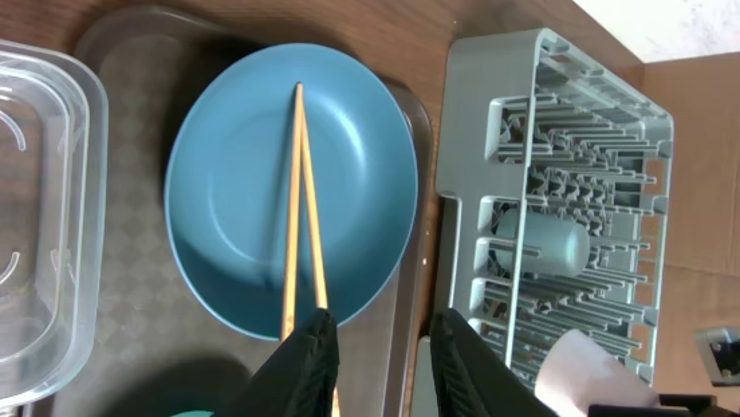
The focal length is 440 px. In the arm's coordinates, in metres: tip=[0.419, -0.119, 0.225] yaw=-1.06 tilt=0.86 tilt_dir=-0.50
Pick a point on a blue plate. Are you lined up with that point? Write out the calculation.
Blue plate: at (229, 164)
Going straight down, the gripper lands at: (111, 219)
Offset right in the image ≈ 0.072 m
Offset up in the image ≈ 0.033 m
Image right, in the arm's axes = (cos(yaw), sin(yaw)) = (cos(-1.06), sin(-1.06)) = (0.489, -0.872)
Image up, in the arm's axes = (-sin(yaw), cos(yaw)) = (0.872, 0.489)
Move = offset right * image right + offset up * image up = 0.072 * (0.489, -0.872) + 0.033 * (0.872, 0.489) = (0.064, -0.047) m
New position = tip + move = (0.419, -0.119) + (0.064, -0.047) = (0.483, -0.166) m
Length of the move = sqrt(0.064^2 + (-0.047)^2) = 0.079 m
Lined up (within 0.02 m)? 0.079 >= 0.02, so no
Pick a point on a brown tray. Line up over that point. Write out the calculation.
Brown tray: at (157, 52)
Going straight down, the gripper lands at: (111, 219)
Offset right in the image ≈ 0.025 m
Offset up in the image ≈ 0.103 m
Image right, in the arm's axes = (cos(yaw), sin(yaw)) = (cos(-1.06), sin(-1.06)) = (0.489, -0.872)
Image up, in the arm's axes = (-sin(yaw), cos(yaw)) = (0.872, 0.489)
Move = offset right * image right + offset up * image up = 0.025 * (0.489, -0.872) + 0.103 * (0.872, 0.489) = (0.102, 0.029) m
New position = tip + move = (0.419, -0.119) + (0.102, 0.029) = (0.521, -0.090) m
Length of the move = sqrt(0.102^2 + 0.029^2) = 0.106 m
Already lined up (within 0.02 m)? 0.106 >= 0.02, so no
